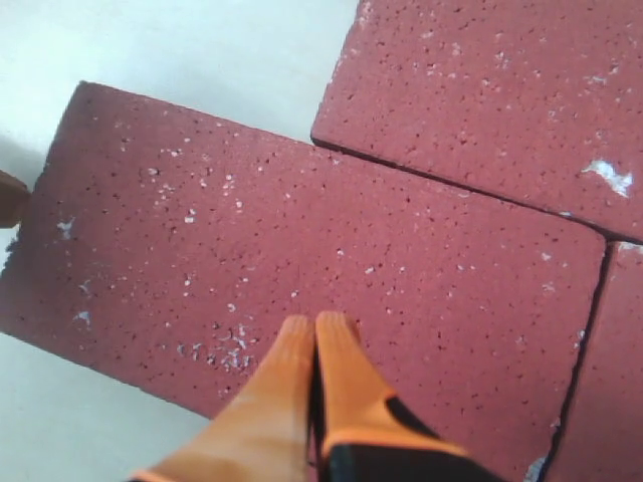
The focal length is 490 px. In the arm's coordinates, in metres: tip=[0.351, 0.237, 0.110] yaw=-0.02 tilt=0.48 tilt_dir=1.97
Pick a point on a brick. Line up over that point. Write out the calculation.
Brick: at (182, 228)
Spot straight below the gripper: (355, 318)
Offset right in the image ≈ -0.075 m
Offset up in the image ≈ 0.036 m
Image right, in the arm's axes = (cos(yaw), sin(yaw)) = (cos(-0.02), sin(-0.02)) = (1.000, -0.020)
Image up, in the arm's axes = (-sin(yaw), cos(yaw)) = (0.020, 1.000)
Move = offset right × image right + offset up × image up = -0.075 × (1.000, -0.020) + 0.036 × (0.020, 1.000) = (-0.074, 0.037) m
Goal = tip + move = (0.351, 0.237) + (-0.074, 0.037) = (0.277, 0.274) m
Length of the move = √((-0.074)² + 0.037²) = 0.083 m
Already lined up (within 0.02 m)? 0.083 ≥ 0.02, so no
